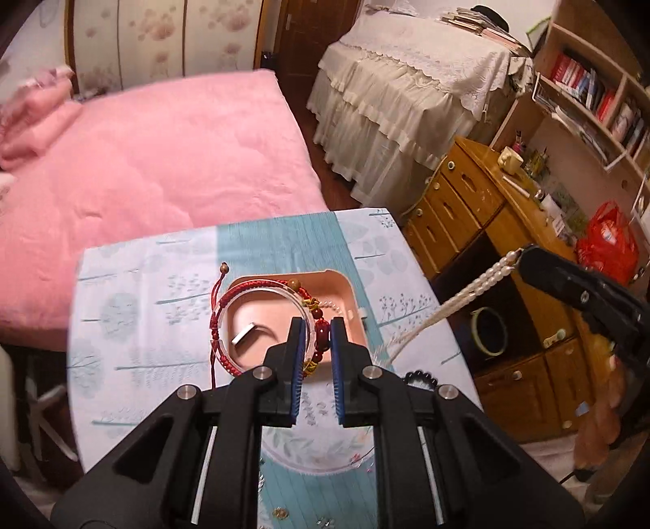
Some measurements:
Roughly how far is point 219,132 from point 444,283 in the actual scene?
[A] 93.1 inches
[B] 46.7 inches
B
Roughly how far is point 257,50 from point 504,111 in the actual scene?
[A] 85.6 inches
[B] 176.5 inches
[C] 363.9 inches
A
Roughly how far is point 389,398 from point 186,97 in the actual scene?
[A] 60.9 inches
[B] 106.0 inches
A
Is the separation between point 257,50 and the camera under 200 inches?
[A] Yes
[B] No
A
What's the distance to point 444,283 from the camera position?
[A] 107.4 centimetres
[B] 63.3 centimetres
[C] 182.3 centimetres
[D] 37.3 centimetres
A
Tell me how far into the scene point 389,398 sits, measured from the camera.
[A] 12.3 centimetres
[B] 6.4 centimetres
B
